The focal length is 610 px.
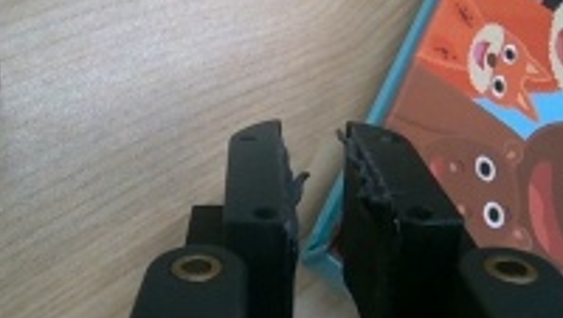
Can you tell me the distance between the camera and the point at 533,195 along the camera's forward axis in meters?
0.136

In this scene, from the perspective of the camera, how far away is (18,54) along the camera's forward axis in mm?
114

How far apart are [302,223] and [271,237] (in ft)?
0.152

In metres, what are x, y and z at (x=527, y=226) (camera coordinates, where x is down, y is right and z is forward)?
(0.015, 0.053, 0.133)

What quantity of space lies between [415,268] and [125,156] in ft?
0.214

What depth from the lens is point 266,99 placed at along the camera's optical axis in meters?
0.136

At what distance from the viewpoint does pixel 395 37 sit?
0.157m

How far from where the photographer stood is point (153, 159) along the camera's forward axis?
0.398 ft

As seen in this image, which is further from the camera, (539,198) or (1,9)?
(539,198)

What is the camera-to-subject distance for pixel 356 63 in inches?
5.90

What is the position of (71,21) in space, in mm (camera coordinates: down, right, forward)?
(-28, -42, 120)

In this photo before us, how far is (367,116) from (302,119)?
0.059 ft

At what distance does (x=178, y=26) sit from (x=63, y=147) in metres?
0.037

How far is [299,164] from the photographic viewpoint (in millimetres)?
135

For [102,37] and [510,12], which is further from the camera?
[510,12]

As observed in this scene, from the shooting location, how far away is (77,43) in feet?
0.393

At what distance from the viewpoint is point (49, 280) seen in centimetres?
10.7

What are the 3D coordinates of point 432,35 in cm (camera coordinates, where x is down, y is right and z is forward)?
(-2.7, 3.2, 13.4)

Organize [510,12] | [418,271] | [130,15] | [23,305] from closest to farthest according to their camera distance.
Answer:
[418,271] → [23,305] → [130,15] → [510,12]

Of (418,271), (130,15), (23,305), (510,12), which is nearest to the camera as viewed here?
(418,271)

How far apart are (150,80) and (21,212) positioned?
0.037 metres

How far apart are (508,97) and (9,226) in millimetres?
108

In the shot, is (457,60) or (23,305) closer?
(23,305)
